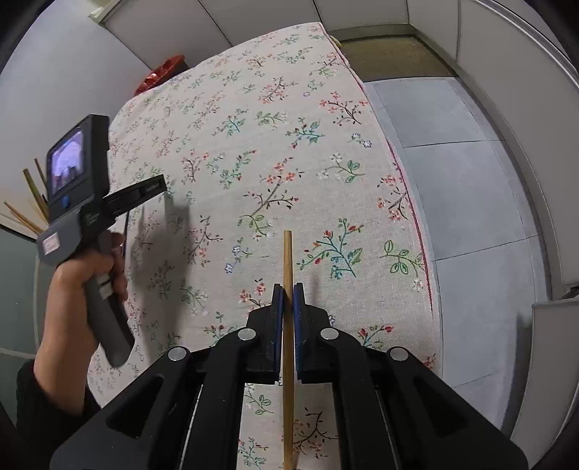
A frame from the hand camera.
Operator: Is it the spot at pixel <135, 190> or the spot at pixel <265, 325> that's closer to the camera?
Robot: The spot at pixel <265, 325>.
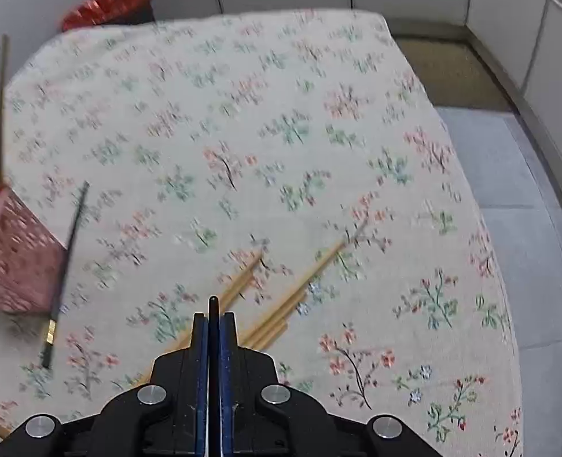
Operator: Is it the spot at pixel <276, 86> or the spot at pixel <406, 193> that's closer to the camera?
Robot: The spot at pixel <406, 193>.
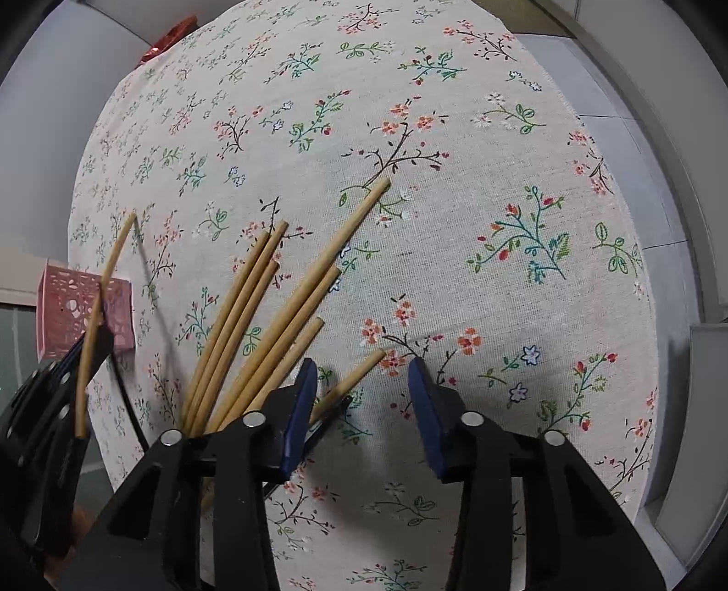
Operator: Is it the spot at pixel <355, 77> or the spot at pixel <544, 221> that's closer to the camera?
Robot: The spot at pixel <544, 221>.
